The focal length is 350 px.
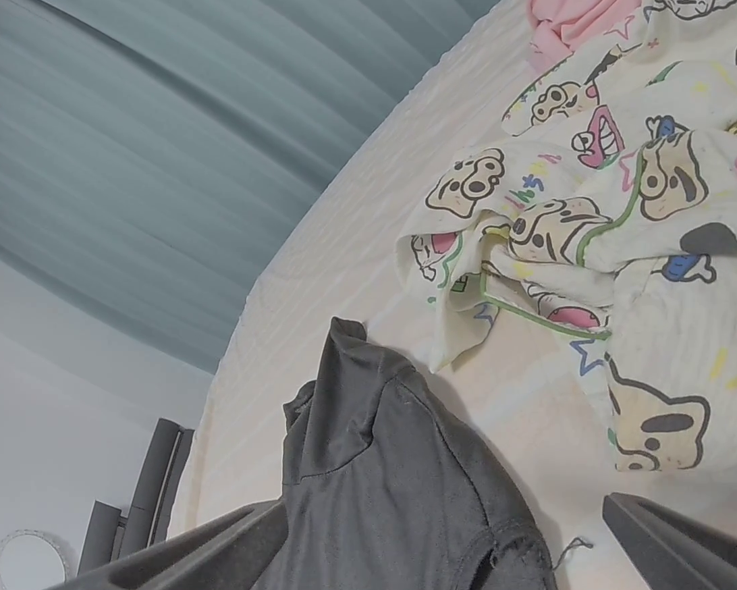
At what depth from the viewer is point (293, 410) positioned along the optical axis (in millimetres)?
332

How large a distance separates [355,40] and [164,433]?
7.927 ft

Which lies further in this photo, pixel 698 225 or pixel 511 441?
pixel 511 441

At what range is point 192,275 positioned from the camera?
2022mm

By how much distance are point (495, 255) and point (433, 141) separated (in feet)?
1.255

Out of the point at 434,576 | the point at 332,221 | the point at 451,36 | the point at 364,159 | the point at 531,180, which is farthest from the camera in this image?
the point at 451,36

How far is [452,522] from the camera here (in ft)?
0.446

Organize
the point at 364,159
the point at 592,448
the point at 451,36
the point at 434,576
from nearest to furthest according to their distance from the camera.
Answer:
the point at 592,448 → the point at 434,576 → the point at 364,159 → the point at 451,36

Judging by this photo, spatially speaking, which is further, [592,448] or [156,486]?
[156,486]

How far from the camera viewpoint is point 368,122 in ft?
4.501

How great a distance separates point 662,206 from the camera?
0.099 m

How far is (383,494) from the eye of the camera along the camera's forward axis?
202mm

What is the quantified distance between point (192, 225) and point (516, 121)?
1872mm

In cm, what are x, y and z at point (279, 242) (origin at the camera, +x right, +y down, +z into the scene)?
(-46.1, -26.9, 181.0)

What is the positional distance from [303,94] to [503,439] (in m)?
1.495

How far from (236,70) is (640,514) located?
1.655m

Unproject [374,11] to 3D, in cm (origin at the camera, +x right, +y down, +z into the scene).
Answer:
(-1.8, -102.8, 109.4)

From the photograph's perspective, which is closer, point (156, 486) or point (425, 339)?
point (425, 339)

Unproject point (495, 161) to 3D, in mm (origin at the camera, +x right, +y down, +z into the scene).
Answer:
(65, -73, 173)

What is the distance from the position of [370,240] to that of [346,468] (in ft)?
1.013

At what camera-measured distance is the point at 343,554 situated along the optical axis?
199 millimetres

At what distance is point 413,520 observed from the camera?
16.7 cm

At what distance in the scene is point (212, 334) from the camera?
235.5 cm
